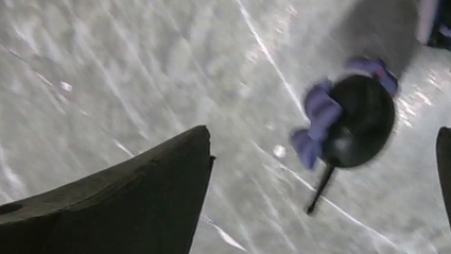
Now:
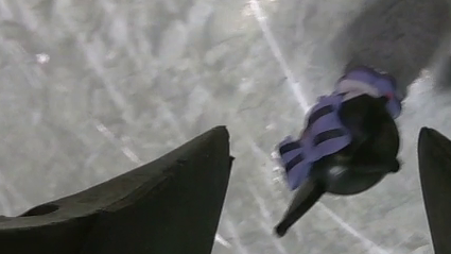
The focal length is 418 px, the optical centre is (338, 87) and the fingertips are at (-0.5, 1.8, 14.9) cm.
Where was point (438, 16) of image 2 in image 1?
[403, 8]
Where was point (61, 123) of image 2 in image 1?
[85, 146]
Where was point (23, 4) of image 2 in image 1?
[49, 39]
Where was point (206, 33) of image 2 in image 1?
[207, 47]
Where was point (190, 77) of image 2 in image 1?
[196, 88]
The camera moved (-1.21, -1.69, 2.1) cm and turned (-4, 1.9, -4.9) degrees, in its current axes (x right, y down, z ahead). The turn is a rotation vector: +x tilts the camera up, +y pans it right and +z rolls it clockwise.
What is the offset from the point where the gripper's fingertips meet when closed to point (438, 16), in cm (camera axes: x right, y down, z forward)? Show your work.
Same point in image 1: (403, 8)
Lens distortion: small
Corrected for the turn = (403, 8) rotated by (4, -1.9, 4.9) degrees = (398, -17)
Shift in x = 398 - 438 = -40 px
Pixels from centre = 398 - 338 = 60 px
Depth = (focal length · move right - pixels from centre · move ahead) / shift = (418 · (-1.21) - 60 · 2.1) / (-40) = (-505.78 - 126) / (-40) = -631.78 / (-40) = 15.8 cm
Right of the camera = (x - centre x) · depth / focal length = (438 - 338) · 15.8 / 418 = 3.8 cm
Down from the camera = (y - centre y) · depth / focal length = (16 - 87) · 15.8 / 418 = -2.7 cm
Offset = (right, down, depth) - fingertips = (3.8, -2.7, 15.8) - (-0.5, 1.8, 14.9) = (4.3, -4.5, 0.9) cm
Between the fingers? no
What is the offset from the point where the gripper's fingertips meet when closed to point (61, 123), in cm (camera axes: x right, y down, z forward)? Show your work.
Same point in image 1: (85, 146)
Lens distortion: small
Corrected for the turn = (85, 146) rotated by (4, -1.9, 4.9) degrees = (64, 95)
Shift in y = 95 - 123 = -28 px
Pixels from centre = 95 - 87 = 8 px
Depth = (focal length · move down - pixels from centre · move ahead) / shift = (418 · (-1.69) - 8 · 2.1) / (-28) = (-706.42 - 16.8) / (-28) = -723.22 / (-28) = 25.8 cm
Right of the camera ≈ -17.3 cm
Down from the camera ≈ 2.3 cm
Offset = (right, down, depth) - fingertips = (-17.3, 2.3, 25.8) - (-0.5, 1.8, 14.9) = (-16.8, 0.5, 10.9) cm
Between the fingers? no
